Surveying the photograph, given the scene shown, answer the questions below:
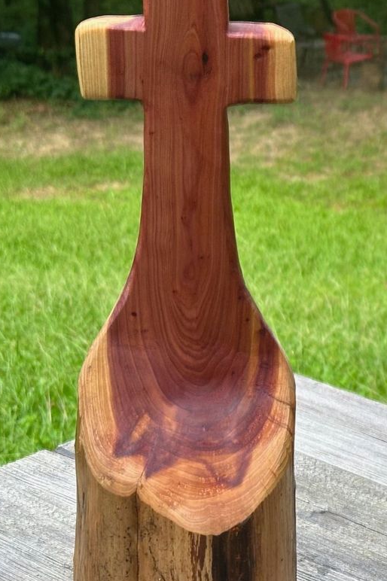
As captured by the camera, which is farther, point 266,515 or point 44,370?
point 44,370

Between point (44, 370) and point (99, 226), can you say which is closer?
point (44, 370)

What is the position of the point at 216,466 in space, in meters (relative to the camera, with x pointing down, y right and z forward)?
(0.30, 0.04, 1.68)

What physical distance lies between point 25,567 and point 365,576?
2.19 ft

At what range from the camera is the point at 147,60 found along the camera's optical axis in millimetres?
1590

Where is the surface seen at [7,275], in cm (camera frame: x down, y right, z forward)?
(-7, -89, 471)

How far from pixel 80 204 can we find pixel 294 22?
22.8ft

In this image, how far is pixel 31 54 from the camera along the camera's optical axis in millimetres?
11088

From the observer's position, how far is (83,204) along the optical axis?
655cm

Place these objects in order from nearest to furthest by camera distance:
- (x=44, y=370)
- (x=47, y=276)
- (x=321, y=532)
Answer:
(x=321, y=532) → (x=44, y=370) → (x=47, y=276)

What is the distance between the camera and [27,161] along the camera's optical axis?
8.05m

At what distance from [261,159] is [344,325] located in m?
4.37

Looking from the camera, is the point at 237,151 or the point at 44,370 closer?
the point at 44,370

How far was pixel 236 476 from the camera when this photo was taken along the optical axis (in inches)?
65.3

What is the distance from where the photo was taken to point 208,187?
64.2 inches

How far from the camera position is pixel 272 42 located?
5.14 feet

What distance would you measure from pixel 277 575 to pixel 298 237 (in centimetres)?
419

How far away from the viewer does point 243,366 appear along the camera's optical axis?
176cm

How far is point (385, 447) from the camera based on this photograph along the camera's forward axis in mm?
2481

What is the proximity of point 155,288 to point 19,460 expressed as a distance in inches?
33.7

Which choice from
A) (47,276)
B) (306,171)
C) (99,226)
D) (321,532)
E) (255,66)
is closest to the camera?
(255,66)

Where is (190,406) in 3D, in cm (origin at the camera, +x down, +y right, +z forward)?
(21, -1, 174)

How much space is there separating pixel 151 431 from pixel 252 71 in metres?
0.64
